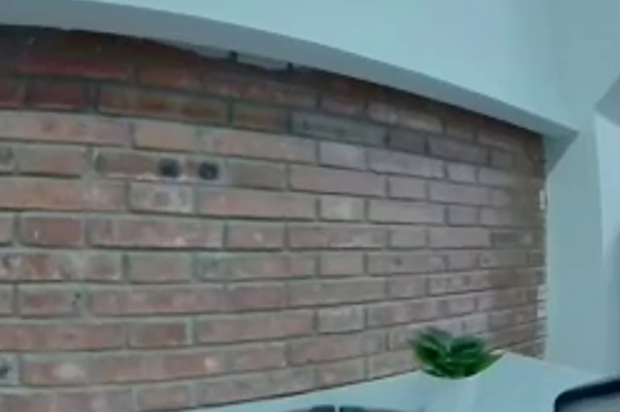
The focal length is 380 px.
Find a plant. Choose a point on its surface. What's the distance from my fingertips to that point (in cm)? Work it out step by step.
Where the fingertips would meet: pixel (360, 402), depth ≈ 11.0 cm
Plant: pixel (446, 355), depth ≈ 58.6 cm
Ahead = object depth − fingertip depth = 58.6 − 11.0 = 47.6 cm
Right of the fingertips ≈ 17.4 cm
Down from the fingertips ≈ 15.4 cm
Distance = √(ahead² + right² + down²) = √(47.6² + 17.4² + 15.4²) = 53.0 cm
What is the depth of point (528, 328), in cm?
109.2
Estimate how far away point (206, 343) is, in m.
0.648
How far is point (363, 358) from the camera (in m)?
0.801
